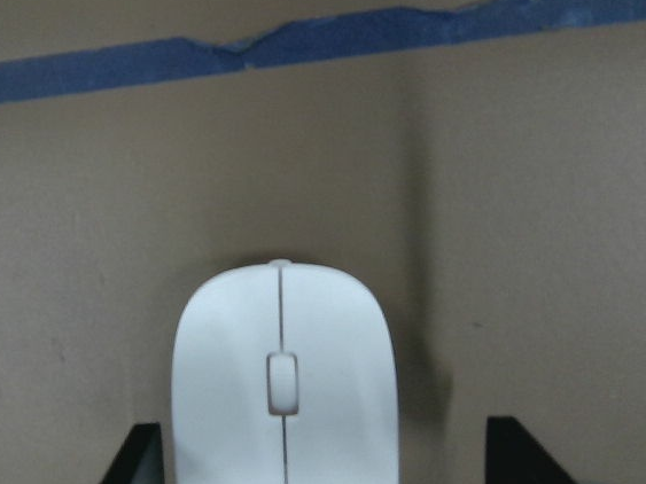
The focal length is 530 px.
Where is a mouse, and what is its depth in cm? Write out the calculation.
Position in the image: (285, 399)
Edge pixels: (171, 387), (396, 387)
Span in pixels = 396 - 171 = 225 px
Actual span ≈ 5.7 cm
Depth = focal length · actual span / span in pixels = 530 · 5.7 / 225 = 13.4 cm
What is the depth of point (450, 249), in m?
0.14
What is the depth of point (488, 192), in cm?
14.0
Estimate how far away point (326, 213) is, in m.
0.14
